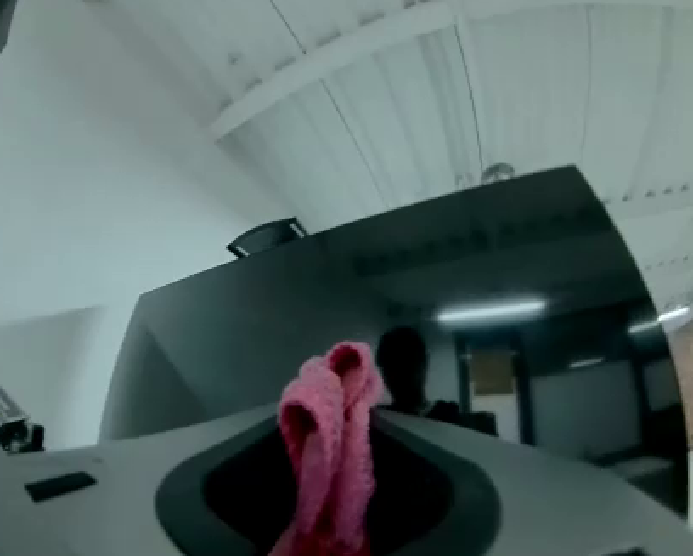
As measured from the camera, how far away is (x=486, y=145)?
141.2cm

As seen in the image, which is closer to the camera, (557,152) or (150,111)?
(150,111)

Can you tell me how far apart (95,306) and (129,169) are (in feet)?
1.980

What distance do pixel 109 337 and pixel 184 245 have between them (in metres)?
0.529

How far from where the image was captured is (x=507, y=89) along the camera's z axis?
1094 mm

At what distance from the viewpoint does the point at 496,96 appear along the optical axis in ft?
3.733

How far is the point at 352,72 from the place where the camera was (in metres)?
1.131

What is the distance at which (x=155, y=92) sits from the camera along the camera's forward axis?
951 millimetres

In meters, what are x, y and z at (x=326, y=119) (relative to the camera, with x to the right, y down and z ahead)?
(-0.107, -0.935, 1.375)

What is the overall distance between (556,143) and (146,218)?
2.333 meters

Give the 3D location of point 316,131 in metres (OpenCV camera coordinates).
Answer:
(-0.175, -0.898, 1.444)

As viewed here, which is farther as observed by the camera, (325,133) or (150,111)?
(325,133)

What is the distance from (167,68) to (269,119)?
2.217 ft

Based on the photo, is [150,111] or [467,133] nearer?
[150,111]

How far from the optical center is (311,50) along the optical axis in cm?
101.8

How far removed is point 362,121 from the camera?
137.2 centimetres

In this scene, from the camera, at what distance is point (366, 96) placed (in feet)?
4.063

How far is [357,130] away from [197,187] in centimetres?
97.1

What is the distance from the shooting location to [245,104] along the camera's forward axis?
45.53 inches

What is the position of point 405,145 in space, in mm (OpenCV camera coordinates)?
(371, -827, 1488)

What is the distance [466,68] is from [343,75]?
2.090 feet
